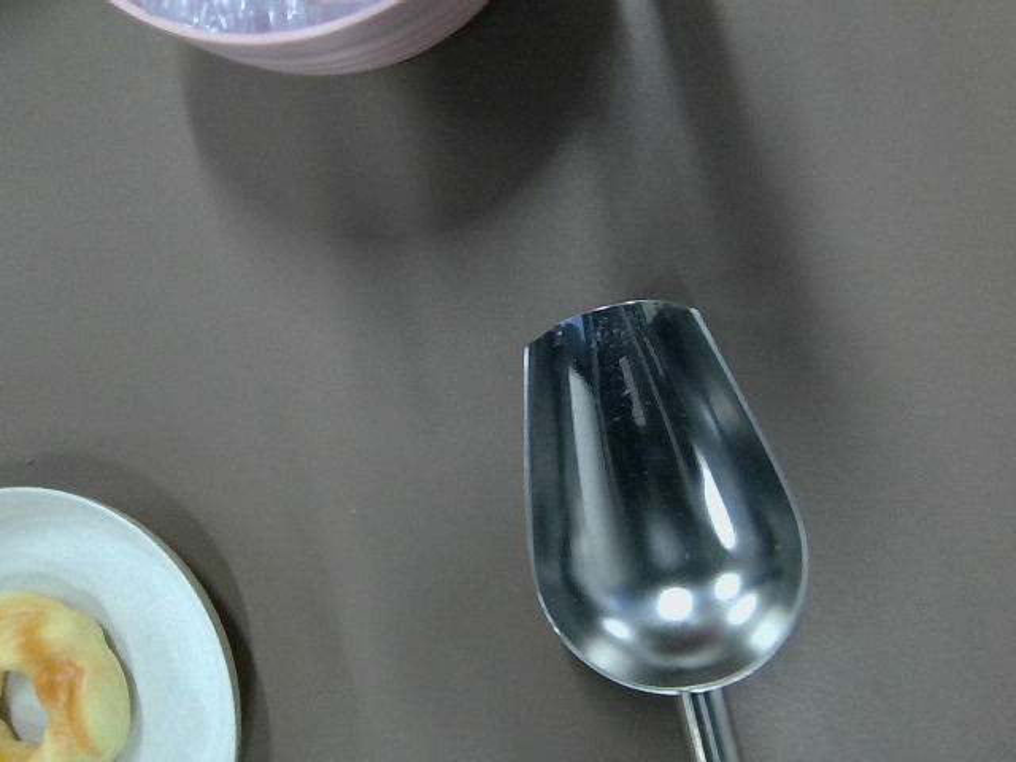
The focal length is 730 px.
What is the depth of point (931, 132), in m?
0.29
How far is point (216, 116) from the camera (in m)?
0.35
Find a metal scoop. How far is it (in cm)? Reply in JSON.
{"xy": [669, 551], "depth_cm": 27.0}
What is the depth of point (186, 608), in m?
0.34
